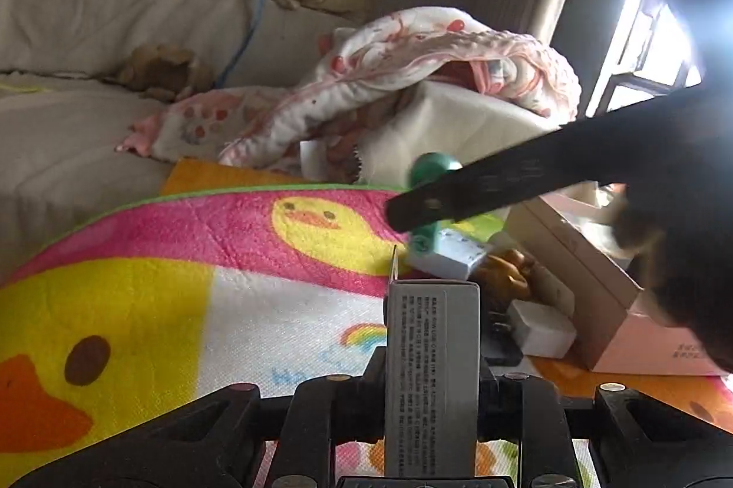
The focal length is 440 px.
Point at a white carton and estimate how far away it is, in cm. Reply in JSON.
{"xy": [431, 364], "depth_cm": 9.5}
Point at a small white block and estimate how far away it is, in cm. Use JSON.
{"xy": [540, 334], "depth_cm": 26.9}
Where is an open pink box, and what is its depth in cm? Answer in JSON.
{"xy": [616, 322], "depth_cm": 26.5}
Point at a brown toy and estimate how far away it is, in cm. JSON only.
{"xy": [504, 268], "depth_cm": 30.8}
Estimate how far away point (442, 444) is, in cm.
8.9
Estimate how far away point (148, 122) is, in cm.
57.4
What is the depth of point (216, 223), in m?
0.28
